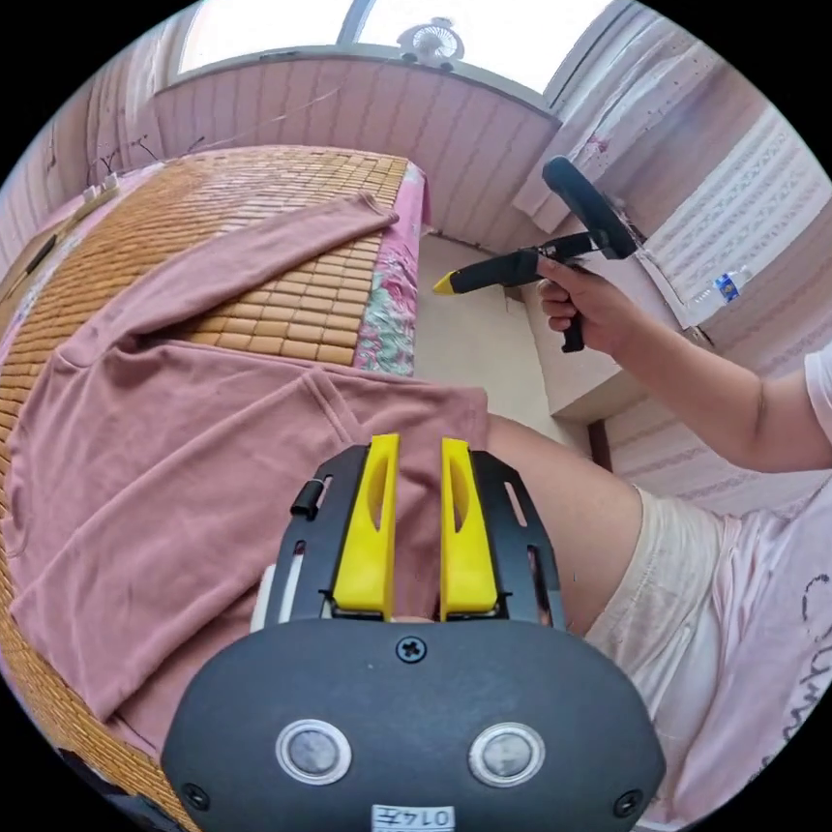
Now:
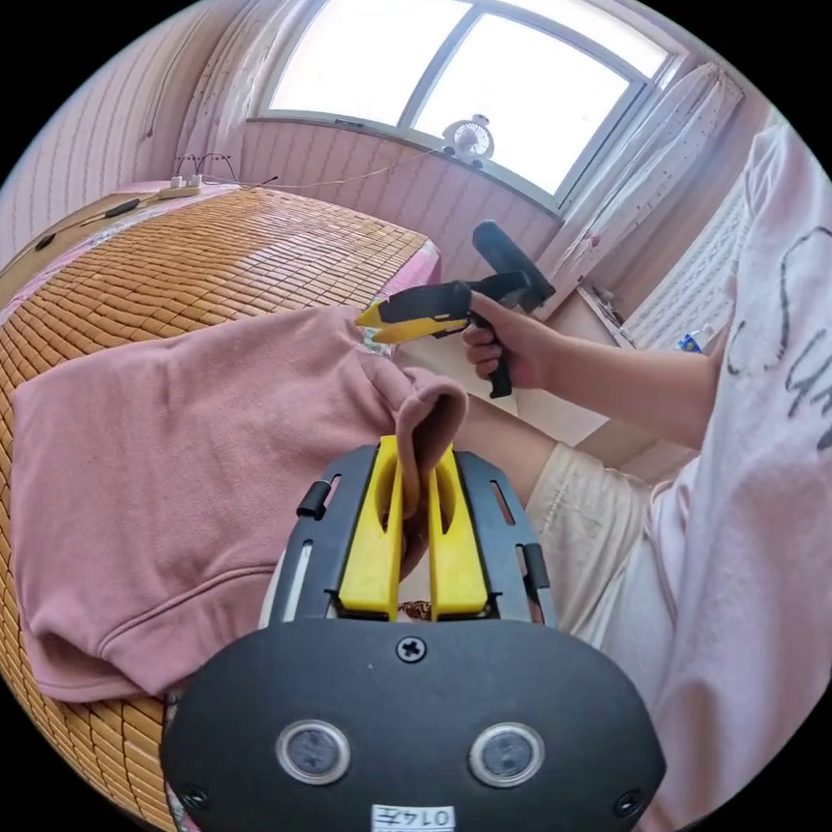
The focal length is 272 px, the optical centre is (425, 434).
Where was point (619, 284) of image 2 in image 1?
[630, 190]
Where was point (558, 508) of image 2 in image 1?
[644, 587]
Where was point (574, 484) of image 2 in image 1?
[660, 560]
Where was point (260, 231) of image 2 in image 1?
[199, 215]
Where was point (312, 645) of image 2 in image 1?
on the gripper
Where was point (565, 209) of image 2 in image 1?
[559, 108]
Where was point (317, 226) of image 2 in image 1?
[268, 182]
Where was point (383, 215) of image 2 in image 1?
[342, 140]
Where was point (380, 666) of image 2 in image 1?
on the gripper
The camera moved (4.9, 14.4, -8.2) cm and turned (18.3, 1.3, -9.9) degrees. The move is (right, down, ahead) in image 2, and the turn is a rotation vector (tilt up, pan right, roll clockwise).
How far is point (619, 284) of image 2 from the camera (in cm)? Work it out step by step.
Same point in image 1: (630, 190)
Lens distortion: too large to triangulate
Depth ~ 118.5 cm
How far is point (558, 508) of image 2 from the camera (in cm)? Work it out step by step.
Same point in image 1: (644, 587)
Lens distortion: too large to triangulate
Depth ~ 19.4 cm
